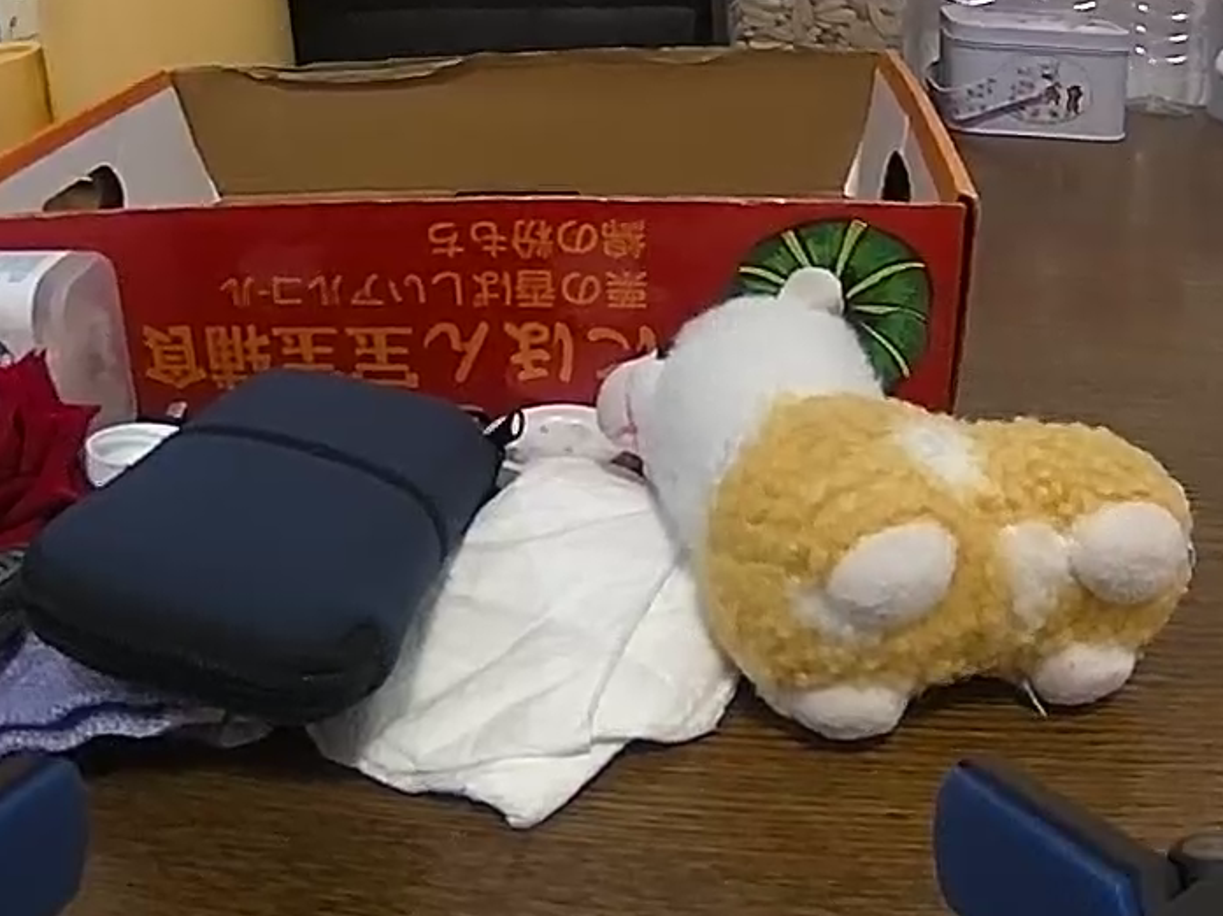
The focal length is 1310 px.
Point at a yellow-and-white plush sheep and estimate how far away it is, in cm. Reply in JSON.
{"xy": [916, 541], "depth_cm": 22.2}
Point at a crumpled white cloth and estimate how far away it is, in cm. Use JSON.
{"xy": [550, 664], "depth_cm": 26.1}
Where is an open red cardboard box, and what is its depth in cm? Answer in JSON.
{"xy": [513, 285], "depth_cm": 35.4}
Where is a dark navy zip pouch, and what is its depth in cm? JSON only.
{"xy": [260, 560], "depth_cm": 23.7}
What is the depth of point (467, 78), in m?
0.553
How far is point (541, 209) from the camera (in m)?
0.341
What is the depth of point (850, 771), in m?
0.242
